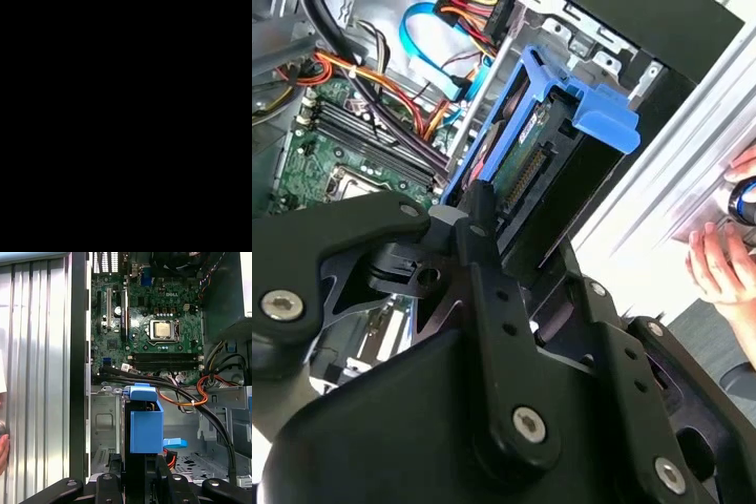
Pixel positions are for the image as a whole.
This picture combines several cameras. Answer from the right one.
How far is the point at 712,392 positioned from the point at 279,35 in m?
0.35

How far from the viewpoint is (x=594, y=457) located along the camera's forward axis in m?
0.07

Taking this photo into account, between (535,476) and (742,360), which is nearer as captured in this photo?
(535,476)

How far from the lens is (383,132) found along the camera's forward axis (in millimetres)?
407

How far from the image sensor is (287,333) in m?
0.06

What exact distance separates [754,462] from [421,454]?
69 millimetres

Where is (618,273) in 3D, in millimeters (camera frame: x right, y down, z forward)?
(143, 27, 526)

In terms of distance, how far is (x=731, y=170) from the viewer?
0.43 meters

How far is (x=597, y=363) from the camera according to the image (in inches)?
3.74

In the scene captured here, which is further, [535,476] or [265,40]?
[265,40]

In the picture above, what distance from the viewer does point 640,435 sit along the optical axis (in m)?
0.07

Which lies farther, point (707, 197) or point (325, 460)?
point (707, 197)

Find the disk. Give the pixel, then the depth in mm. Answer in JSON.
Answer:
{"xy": [555, 158], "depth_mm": 131}

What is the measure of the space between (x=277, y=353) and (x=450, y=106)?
315 millimetres

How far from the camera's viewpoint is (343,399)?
2.41 inches

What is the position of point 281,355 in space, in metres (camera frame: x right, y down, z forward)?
(-0.035, 0.016, 0.063)

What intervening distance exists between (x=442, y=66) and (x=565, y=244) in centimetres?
31.2

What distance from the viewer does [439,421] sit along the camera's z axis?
66 mm
